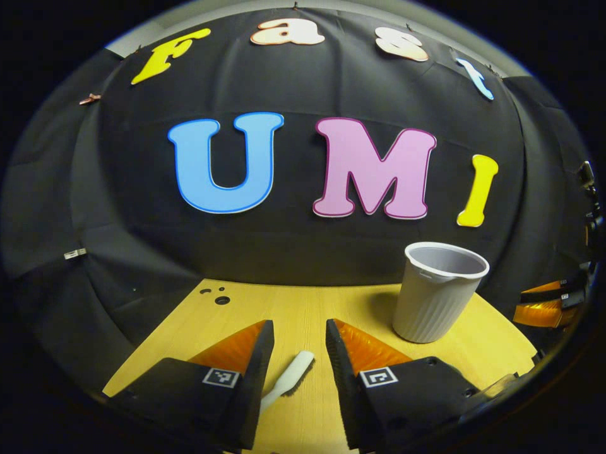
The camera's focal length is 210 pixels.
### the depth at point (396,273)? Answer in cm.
Approx. 67.6 cm

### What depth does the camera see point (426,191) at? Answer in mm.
Approx. 568 mm

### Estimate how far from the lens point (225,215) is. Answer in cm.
Approx. 58.4 cm

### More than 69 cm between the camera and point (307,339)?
No

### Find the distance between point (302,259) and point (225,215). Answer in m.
Approx. 0.296 m

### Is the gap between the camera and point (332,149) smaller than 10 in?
No

